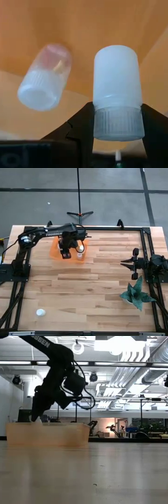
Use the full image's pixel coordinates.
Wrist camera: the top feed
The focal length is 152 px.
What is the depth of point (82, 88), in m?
0.210
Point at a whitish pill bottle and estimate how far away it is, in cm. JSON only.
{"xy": [116, 74], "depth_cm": 9.9}
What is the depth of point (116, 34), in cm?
15.9
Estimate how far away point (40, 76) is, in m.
0.128
